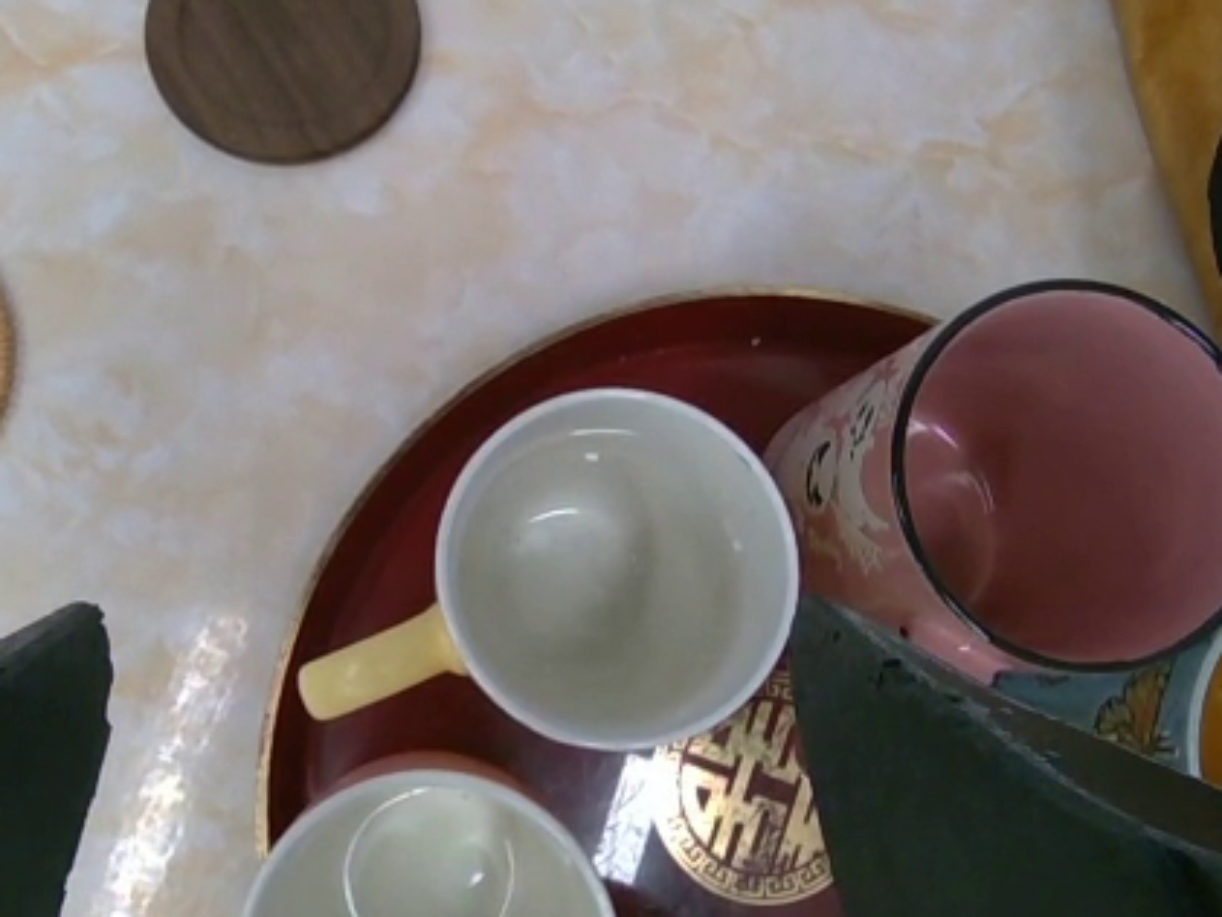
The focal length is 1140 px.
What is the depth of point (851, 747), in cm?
12.7
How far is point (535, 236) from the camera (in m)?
0.373
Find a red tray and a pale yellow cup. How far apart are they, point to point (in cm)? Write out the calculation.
Red tray: at (396, 451), depth ≈ 33.3 cm
Pale yellow cup: at (613, 567), depth ≈ 34.3 cm
Difference in the image plane ≈ 7.3 cm
Depth difference = 34.3 − 33.3 = 1.0 cm
Distance = √(difference in the image plane² + depth difference²) = √(7.3² + 1.0²) = 7.4 cm
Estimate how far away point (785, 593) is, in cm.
25.3
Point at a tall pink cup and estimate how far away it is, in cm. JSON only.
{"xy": [1063, 465], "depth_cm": 31.4}
